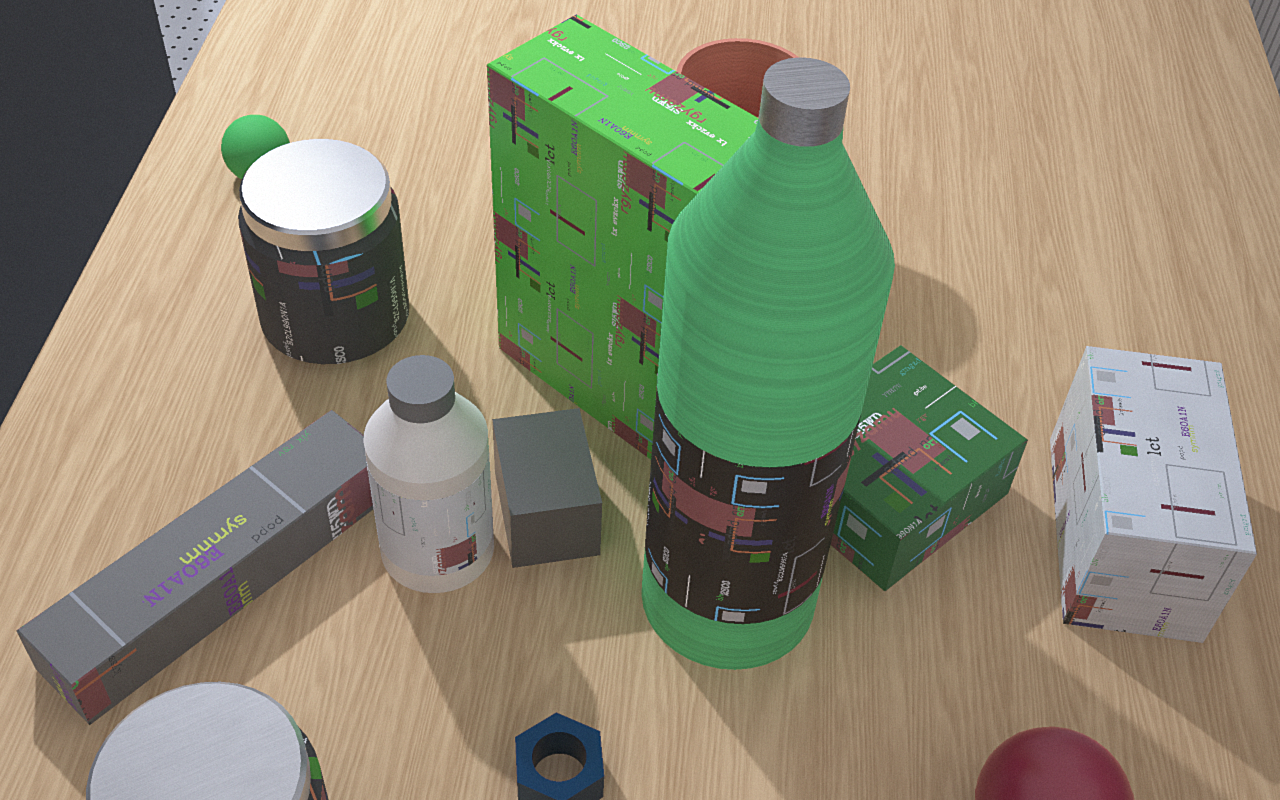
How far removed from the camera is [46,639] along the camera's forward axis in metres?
0.658

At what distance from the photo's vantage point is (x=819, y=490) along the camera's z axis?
61.3cm

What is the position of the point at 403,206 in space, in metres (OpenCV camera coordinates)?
(-0.150, -0.123, 0.920)

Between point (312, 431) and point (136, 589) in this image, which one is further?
point (312, 431)

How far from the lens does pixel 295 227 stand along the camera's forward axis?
29.59 inches

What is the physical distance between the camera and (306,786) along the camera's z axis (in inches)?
21.07

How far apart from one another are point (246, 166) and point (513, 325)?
221mm

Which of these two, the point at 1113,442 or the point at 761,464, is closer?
the point at 761,464

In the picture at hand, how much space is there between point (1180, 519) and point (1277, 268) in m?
0.313

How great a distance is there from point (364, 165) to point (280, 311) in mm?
92

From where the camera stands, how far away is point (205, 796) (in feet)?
1.720

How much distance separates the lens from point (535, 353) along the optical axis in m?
0.813

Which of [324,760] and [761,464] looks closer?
[761,464]

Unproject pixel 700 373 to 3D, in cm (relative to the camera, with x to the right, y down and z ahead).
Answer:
(2.4, -1.0, 56.4)

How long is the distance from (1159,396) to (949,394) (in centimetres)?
10.5

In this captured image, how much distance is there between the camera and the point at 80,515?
2.455ft

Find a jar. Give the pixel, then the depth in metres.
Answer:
(324, 251), 0.763 metres

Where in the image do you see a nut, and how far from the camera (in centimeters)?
(559, 741), 66.1 centimeters

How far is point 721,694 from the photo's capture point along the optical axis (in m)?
0.694
